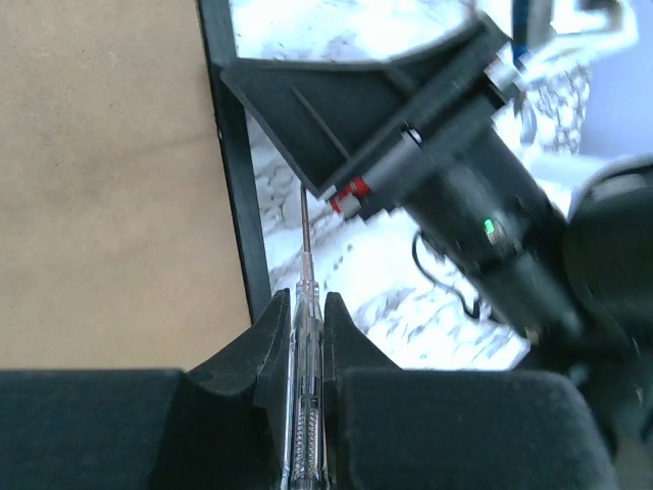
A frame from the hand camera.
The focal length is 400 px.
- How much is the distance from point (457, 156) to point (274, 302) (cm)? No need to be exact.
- Roughly 10 cm.
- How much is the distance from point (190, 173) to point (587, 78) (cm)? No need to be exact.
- Roughly 47 cm.
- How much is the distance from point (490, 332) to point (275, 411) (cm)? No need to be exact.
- Roughly 48 cm.
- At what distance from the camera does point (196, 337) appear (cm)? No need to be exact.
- About 25 cm from the camera.
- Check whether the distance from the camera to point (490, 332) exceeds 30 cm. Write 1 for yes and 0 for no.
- 1
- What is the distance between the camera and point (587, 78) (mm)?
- Maybe 457 mm.
